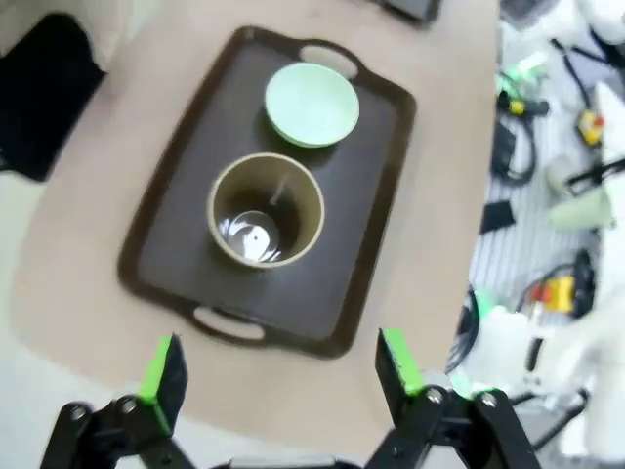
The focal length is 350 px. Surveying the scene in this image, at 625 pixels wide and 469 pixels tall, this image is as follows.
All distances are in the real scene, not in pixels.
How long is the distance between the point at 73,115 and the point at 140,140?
0.11 meters

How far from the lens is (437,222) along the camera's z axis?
48.4 cm

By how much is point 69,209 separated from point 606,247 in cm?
116.7

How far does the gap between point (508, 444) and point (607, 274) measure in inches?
38.75

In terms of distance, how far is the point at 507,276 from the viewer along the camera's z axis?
26.38 inches

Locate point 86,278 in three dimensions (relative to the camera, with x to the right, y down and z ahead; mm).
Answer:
(-264, 44, 370)

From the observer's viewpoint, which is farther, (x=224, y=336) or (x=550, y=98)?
(x=550, y=98)

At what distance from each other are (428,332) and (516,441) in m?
0.41

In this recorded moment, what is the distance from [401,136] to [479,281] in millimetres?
359

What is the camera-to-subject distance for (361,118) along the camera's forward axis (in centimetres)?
47.6

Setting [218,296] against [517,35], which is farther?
[517,35]

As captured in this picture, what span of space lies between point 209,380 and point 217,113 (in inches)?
13.11

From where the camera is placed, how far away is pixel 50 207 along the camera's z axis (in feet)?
1.21

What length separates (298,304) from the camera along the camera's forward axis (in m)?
0.42

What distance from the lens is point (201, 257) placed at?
40.3 centimetres

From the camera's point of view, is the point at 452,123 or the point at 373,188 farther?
the point at 452,123

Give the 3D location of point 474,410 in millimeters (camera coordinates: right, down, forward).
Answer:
(50, 50, 88)

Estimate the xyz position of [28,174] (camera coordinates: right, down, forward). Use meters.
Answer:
(-0.365, -0.089, 0.361)

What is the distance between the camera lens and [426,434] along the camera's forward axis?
0.08 meters

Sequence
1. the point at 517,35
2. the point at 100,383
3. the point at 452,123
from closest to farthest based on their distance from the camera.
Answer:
the point at 100,383
the point at 452,123
the point at 517,35

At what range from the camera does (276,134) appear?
1.459 feet

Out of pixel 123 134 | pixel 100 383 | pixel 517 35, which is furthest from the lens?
pixel 517 35

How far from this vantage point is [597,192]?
0.58m
